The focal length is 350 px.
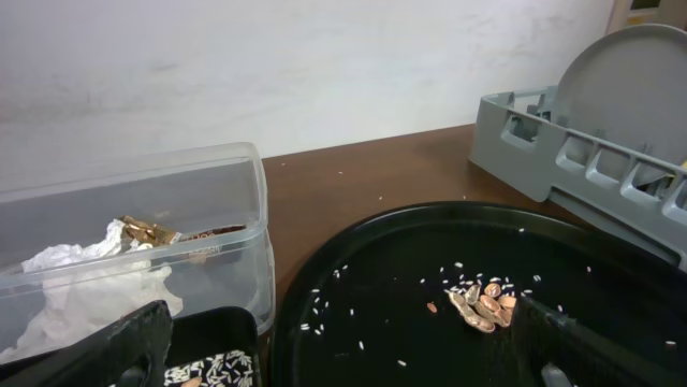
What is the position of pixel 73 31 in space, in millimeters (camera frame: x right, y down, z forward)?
(-358, -215, 456)

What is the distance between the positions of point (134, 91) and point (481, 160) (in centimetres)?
53.8

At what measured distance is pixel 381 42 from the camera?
23.42 inches

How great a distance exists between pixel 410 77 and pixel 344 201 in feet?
0.99

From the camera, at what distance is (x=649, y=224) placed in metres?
0.34

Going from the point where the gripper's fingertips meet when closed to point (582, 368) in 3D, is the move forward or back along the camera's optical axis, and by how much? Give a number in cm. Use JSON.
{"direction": "back", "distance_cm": 2.7}

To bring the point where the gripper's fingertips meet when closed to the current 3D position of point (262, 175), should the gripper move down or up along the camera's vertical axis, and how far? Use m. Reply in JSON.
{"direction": "up", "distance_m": 0.052}

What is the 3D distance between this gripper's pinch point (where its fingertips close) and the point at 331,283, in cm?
25.1

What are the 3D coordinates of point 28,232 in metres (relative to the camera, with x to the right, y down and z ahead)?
(-0.343, 0.041, 0.374)

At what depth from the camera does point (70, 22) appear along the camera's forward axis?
1.478 feet

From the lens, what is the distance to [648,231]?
0.34 m

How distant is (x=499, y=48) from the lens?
0.67 metres

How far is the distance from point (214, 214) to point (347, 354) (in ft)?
0.81

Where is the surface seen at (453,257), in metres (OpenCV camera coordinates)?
(0.115, 0.066, 0.367)

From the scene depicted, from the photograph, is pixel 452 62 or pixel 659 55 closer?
pixel 659 55

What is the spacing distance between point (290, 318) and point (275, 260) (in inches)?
3.85

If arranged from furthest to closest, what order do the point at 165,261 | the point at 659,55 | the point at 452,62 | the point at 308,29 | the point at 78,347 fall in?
the point at 452,62, the point at 308,29, the point at 659,55, the point at 165,261, the point at 78,347

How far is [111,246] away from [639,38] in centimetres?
62.8

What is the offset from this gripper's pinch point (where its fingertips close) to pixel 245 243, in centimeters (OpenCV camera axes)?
(-6.9, 0.1, 15.1)

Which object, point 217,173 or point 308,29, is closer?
point 217,173

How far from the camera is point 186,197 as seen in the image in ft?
1.33

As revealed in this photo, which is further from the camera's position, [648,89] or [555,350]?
[648,89]

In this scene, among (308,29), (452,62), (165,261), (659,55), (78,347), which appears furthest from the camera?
(452,62)

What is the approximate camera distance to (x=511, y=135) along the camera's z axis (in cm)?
49.3

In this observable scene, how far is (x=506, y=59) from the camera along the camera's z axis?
68.9 cm

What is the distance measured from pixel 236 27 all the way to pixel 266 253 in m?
0.39

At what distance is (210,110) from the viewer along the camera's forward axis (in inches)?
21.91
